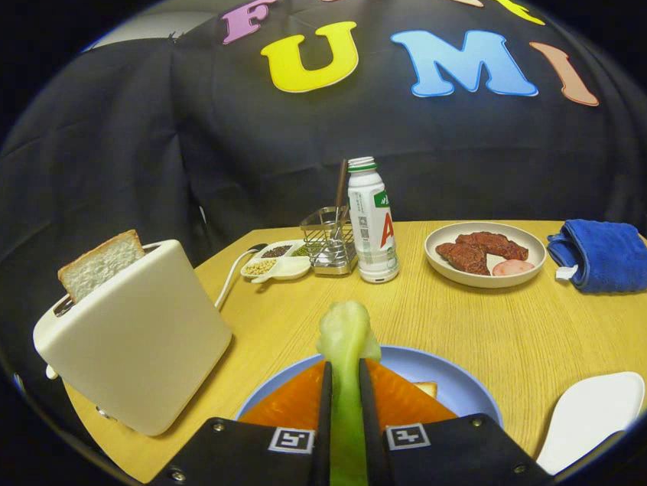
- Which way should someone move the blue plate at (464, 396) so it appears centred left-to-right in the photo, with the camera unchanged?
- left
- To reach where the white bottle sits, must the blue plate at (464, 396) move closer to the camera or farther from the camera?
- farther
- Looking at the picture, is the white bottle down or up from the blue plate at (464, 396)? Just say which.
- up
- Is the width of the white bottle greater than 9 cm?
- no
